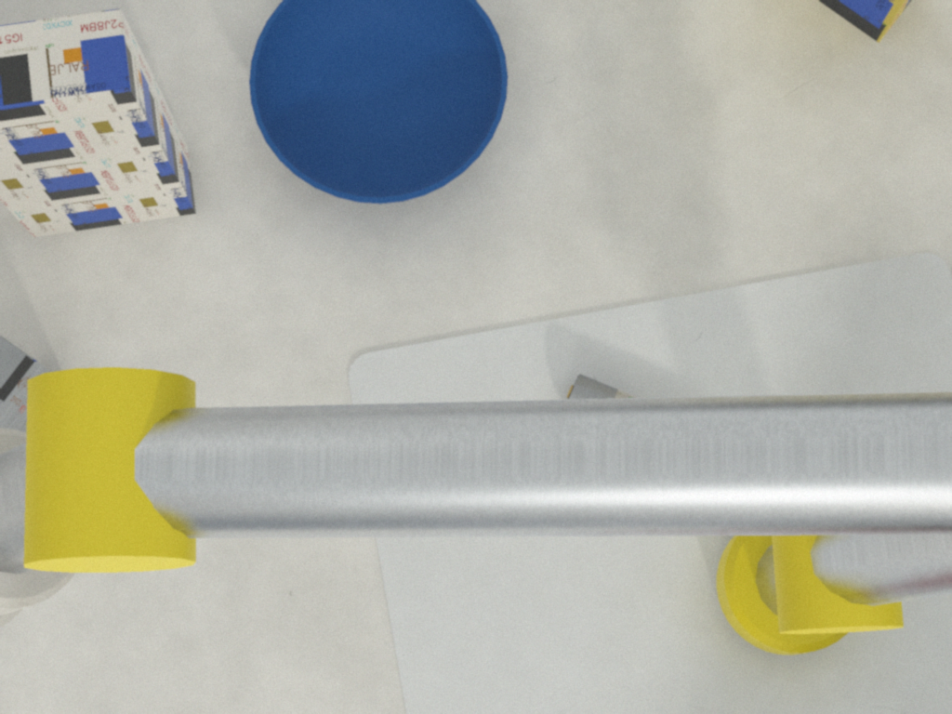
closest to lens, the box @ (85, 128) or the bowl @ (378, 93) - The box
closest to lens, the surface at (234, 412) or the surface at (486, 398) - The surface at (234, 412)
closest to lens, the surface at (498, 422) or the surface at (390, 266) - The surface at (498, 422)
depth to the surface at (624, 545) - 86.5 cm
